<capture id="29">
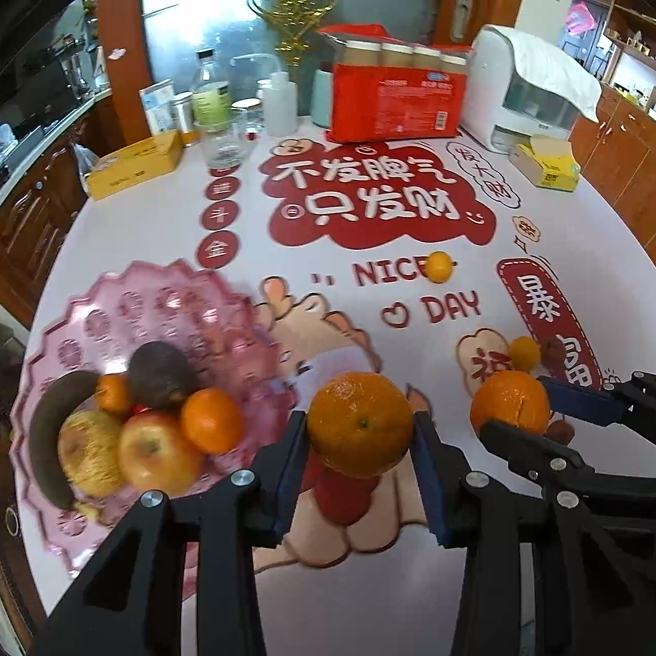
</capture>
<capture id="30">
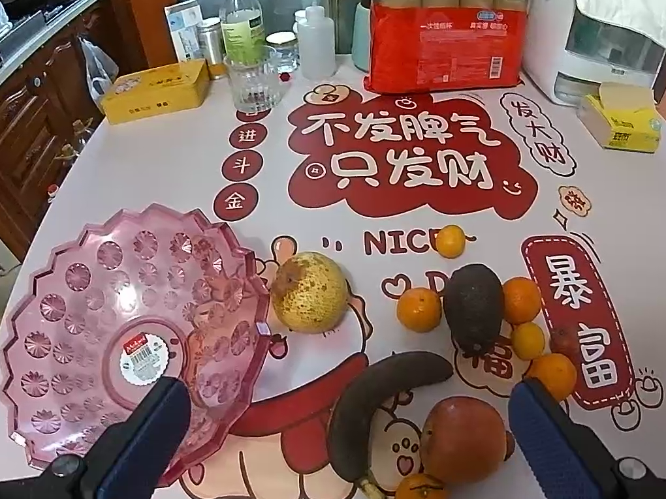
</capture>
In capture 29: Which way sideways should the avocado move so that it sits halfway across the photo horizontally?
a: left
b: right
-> b
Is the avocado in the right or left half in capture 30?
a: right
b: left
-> a
